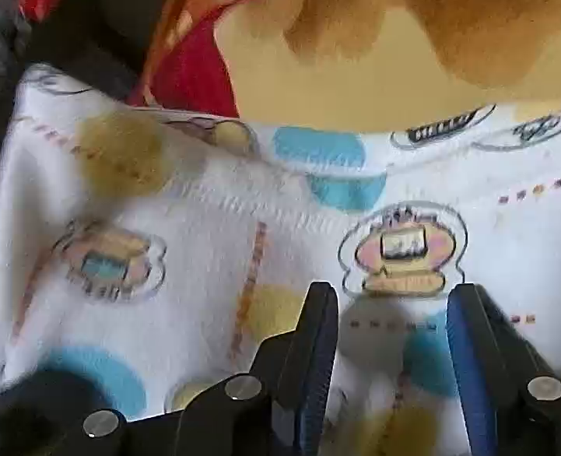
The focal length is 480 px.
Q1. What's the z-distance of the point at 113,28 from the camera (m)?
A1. 2.004 meters

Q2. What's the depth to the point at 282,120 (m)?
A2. 0.230 meters

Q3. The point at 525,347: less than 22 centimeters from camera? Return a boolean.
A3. true

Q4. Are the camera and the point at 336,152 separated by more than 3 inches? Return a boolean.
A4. true

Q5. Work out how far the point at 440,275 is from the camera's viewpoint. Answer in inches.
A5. 4.7 inches

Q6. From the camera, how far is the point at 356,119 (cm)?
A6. 18.8 centimeters

